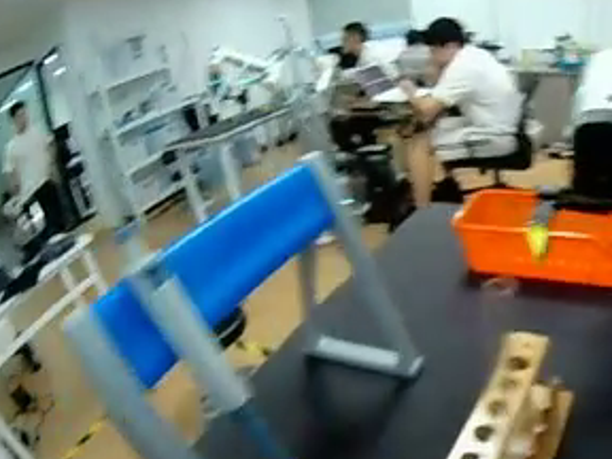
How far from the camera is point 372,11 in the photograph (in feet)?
18.587

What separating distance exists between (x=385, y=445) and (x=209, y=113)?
5225 mm

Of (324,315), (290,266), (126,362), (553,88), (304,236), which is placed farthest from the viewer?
(553,88)

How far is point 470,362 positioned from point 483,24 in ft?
17.890

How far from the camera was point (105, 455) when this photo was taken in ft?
5.299

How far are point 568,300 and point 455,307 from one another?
0.539 ft

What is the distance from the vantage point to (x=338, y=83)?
136.36 inches

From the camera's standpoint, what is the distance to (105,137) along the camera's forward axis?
4.323 meters

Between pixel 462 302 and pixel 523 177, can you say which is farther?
pixel 523 177

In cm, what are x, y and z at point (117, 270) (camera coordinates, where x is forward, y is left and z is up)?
(347.9, 157.0, -25.8)

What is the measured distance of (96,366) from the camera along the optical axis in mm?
263

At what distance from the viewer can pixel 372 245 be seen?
2620 millimetres

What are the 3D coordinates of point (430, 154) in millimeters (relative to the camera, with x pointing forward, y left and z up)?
(2554, -703, 450)

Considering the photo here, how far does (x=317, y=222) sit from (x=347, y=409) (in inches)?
8.62

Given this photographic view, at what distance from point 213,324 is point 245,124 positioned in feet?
10.089

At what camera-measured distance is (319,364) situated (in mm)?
578

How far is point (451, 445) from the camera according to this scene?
39.9cm

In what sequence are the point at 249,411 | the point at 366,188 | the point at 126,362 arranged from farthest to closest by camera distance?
the point at 366,188 > the point at 249,411 > the point at 126,362

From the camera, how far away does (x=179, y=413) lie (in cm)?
173.2

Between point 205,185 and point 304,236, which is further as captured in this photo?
point 205,185

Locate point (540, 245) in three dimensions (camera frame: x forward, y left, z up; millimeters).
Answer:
(369, -210, -11)

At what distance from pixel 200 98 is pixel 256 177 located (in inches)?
49.84

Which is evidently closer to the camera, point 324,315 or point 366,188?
point 324,315
